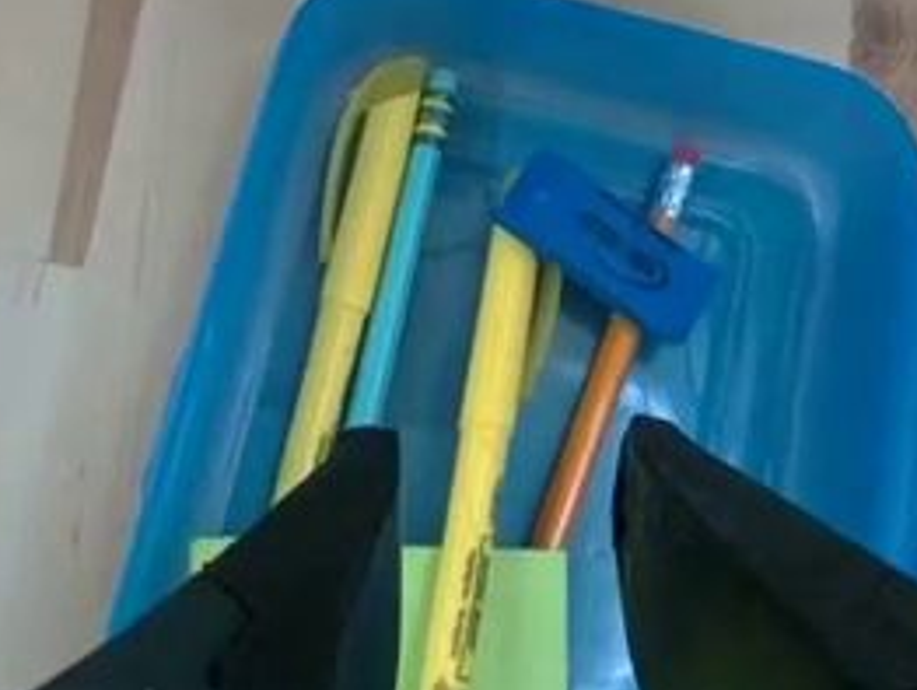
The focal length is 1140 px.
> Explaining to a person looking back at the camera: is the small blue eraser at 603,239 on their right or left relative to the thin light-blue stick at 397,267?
left
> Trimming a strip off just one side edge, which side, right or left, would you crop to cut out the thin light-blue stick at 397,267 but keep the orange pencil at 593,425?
left
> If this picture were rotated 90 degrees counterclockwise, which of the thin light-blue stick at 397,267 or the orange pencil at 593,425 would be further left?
the thin light-blue stick
